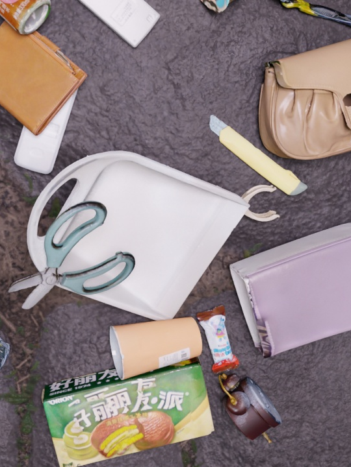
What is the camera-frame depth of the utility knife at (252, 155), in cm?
85.2
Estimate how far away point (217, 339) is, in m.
0.89
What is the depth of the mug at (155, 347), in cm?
86.6
